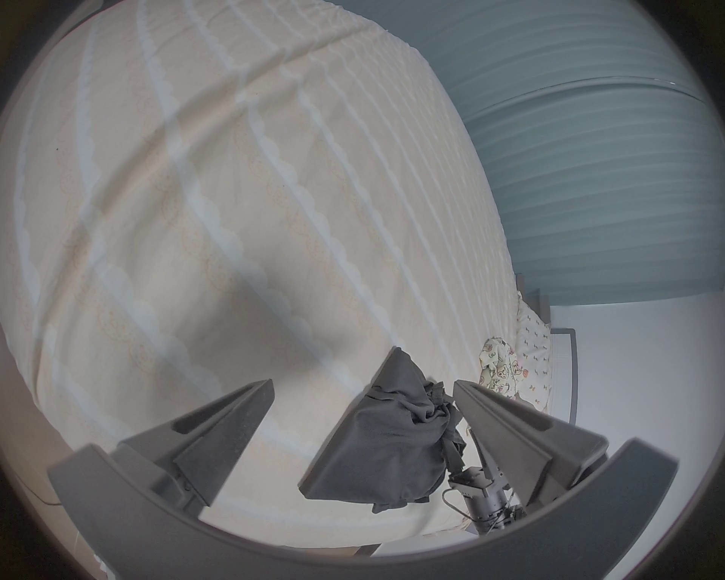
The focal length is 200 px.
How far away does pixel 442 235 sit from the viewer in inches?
13.83

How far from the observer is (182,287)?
10.1cm

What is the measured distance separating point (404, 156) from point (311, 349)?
32.6 cm

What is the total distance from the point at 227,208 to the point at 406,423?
0.281m

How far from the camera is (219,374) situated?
0.111 m

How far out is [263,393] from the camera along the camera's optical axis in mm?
80

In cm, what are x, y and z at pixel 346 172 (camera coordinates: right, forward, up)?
(-1.7, 20.1, 13.2)

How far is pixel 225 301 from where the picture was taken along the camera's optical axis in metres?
0.120

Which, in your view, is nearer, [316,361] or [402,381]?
[316,361]

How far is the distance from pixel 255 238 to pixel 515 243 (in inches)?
68.39

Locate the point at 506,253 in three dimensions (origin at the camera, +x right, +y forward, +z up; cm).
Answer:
(84.9, 97.3, 21.6)

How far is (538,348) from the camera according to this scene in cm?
98.4

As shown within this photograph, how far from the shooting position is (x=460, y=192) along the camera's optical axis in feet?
1.546

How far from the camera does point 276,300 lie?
5.76 inches

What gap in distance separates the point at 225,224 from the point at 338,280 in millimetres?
108

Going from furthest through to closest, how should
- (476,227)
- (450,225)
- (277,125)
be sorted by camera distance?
(476,227) > (450,225) > (277,125)

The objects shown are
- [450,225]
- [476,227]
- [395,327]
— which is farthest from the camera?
[476,227]

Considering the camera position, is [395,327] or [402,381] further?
[395,327]

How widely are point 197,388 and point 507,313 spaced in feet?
3.586

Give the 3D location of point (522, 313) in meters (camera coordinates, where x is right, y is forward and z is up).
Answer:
(1.089, 1.088, -0.160)

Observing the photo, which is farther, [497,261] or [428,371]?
[497,261]

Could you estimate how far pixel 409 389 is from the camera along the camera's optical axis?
213 mm

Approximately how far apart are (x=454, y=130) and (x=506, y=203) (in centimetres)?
85.9
